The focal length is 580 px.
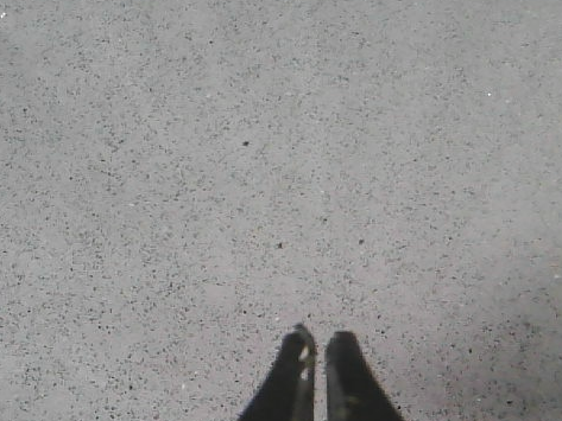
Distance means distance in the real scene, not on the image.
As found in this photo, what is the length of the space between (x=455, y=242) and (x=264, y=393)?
0.35 metres

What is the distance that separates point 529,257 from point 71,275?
33.1 centimetres

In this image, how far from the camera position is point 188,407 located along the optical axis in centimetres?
39.0

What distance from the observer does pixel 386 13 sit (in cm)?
50.7

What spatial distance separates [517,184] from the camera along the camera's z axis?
42.9 cm

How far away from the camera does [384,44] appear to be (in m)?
0.49

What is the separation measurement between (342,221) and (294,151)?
0.07m

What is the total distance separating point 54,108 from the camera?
499 millimetres

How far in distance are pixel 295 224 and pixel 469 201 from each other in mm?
132

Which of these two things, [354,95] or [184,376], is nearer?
[184,376]

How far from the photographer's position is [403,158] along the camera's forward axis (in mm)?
448

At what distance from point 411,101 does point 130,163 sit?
0.23 m

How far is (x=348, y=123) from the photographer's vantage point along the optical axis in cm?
46.6

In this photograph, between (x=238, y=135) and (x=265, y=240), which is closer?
(x=265, y=240)

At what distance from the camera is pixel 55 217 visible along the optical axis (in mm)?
457

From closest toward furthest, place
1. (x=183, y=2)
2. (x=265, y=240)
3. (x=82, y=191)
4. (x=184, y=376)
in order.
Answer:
(x=184, y=376) < (x=265, y=240) < (x=82, y=191) < (x=183, y=2)

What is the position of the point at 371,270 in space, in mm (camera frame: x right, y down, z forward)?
(65, 44, 414)

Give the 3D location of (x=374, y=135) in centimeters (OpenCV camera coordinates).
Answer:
(7.5, -6.0, 45.9)

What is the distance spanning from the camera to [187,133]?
0.48 m

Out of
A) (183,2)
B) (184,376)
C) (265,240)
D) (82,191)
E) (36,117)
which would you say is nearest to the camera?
(184,376)

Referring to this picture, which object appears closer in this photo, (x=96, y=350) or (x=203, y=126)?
(x=96, y=350)

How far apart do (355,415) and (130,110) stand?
1.462 ft

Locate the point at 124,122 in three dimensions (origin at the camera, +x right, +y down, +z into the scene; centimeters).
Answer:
(-12.8, -7.2, 48.7)
